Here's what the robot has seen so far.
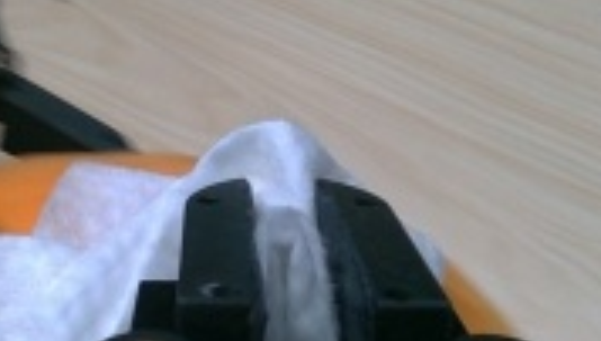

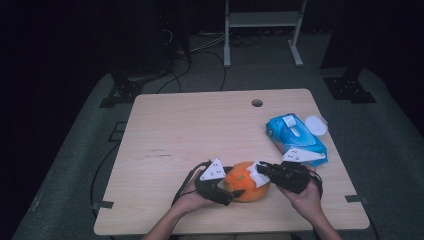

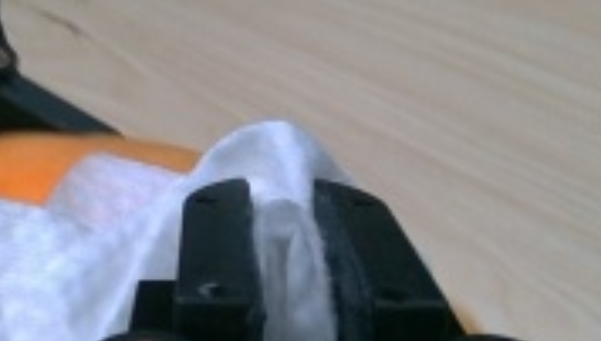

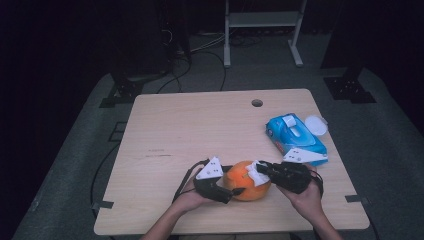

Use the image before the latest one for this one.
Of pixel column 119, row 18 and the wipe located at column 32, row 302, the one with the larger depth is pixel column 119, row 18.
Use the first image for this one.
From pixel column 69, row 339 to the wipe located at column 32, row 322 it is 0.6 centimeters.
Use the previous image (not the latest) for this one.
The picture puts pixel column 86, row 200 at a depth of 12.5 centimeters.
